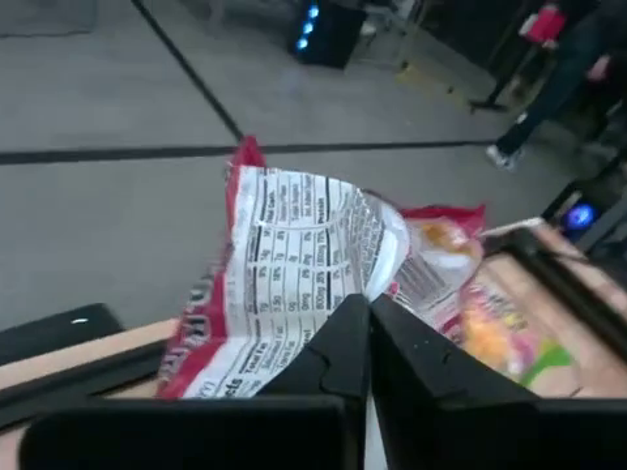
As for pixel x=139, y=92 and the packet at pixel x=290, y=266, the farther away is pixel x=139, y=92.
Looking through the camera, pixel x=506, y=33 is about 14.7ft away.
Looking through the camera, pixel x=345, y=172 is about 8.1ft away.
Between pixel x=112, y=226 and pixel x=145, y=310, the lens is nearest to pixel x=145, y=310.
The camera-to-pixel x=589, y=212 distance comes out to 7.1ft.
